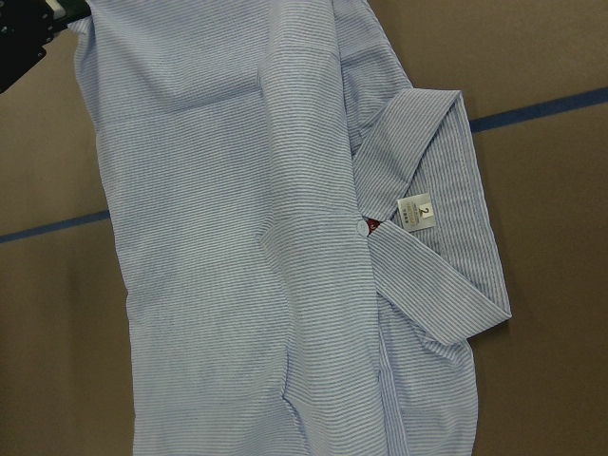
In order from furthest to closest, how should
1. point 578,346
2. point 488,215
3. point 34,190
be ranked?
point 34,190 > point 488,215 > point 578,346

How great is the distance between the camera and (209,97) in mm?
425

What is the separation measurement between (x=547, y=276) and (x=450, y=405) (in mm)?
107

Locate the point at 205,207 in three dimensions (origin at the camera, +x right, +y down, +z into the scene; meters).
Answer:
(-0.095, -0.018, 0.417)

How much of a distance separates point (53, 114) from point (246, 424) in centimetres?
43.8

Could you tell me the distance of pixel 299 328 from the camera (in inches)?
13.12

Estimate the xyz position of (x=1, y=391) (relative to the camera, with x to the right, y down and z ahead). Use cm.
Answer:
(-36.6, 19.9, 52.6)

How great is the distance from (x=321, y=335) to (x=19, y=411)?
416mm

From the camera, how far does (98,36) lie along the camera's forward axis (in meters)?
0.452

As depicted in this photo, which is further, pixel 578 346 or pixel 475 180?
pixel 475 180

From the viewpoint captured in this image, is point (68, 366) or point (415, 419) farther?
point (68, 366)

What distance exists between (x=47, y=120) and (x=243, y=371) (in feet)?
1.344

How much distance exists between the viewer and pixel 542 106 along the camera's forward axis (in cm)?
29.9

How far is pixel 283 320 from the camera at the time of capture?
14.33 inches

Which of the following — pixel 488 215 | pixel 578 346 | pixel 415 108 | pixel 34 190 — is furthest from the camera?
pixel 34 190

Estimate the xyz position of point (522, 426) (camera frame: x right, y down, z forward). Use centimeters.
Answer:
(14.1, 12.9, 28.3)

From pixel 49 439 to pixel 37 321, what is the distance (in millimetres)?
131

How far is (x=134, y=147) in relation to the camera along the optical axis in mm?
451

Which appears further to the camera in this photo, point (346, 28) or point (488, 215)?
point (346, 28)

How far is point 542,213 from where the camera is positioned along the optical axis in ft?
0.957

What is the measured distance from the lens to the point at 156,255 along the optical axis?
43.2cm

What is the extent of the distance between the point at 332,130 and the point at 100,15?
0.292 meters

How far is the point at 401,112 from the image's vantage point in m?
0.335
